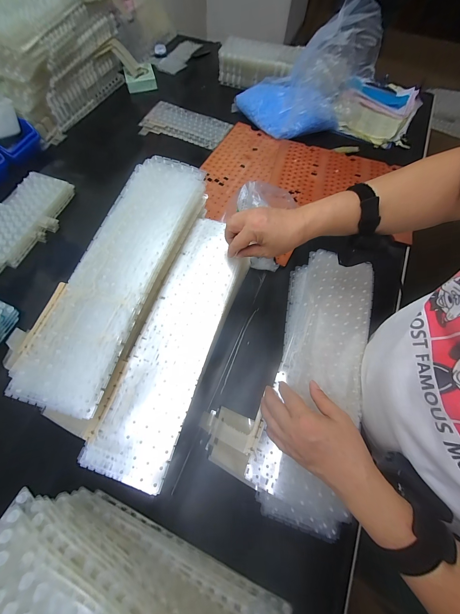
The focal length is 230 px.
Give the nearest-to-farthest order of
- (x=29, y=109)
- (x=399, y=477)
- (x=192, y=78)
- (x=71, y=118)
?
(x=399, y=477) → (x=29, y=109) → (x=71, y=118) → (x=192, y=78)

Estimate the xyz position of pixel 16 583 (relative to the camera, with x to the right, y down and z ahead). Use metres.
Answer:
(-0.219, 0.283, 0.215)

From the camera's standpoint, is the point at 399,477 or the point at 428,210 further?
the point at 428,210

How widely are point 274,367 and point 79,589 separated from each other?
384mm

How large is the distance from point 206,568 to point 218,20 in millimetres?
2178

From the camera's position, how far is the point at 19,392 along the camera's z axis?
0.26m

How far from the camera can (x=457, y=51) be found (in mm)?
1242

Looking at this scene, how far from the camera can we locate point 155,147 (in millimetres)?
701

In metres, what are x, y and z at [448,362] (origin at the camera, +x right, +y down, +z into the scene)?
(0.225, 0.058, 0.245)

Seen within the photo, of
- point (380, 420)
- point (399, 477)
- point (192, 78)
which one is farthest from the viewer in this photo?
point (192, 78)

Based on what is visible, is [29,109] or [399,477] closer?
[399,477]

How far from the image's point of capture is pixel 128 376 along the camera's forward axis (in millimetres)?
318

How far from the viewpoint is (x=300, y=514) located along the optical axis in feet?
1.09

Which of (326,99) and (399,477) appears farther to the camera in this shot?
(326,99)

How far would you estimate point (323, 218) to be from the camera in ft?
1.10

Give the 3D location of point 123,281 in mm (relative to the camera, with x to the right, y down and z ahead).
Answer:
(-157, -36, 323)

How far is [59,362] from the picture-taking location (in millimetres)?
275

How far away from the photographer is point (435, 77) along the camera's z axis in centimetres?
130.4

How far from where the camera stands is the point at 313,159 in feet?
2.23

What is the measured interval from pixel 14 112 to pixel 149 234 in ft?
2.07

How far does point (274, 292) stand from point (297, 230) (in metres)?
0.21

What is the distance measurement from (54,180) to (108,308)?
518 mm

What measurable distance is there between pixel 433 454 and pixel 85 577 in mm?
401
